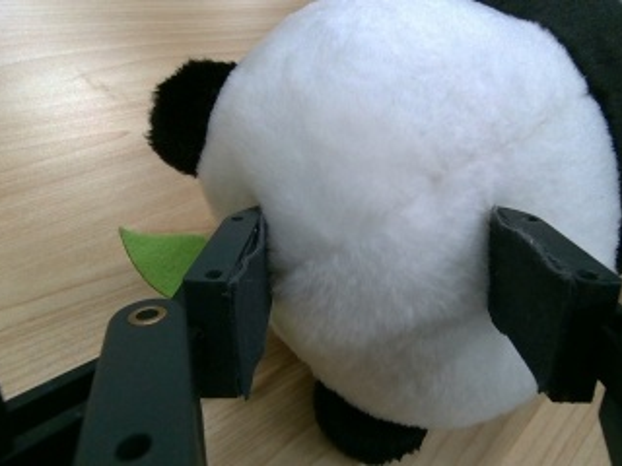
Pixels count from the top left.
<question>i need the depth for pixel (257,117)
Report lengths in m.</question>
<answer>0.092 meters</answer>
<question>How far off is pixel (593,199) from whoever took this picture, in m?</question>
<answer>0.096 meters</answer>
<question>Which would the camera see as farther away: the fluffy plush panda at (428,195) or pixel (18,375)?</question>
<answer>pixel (18,375)</answer>
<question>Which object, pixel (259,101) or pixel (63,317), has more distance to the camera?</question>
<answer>pixel (63,317)</answer>
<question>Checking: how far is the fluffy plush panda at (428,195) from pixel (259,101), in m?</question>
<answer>0.041 meters</answer>
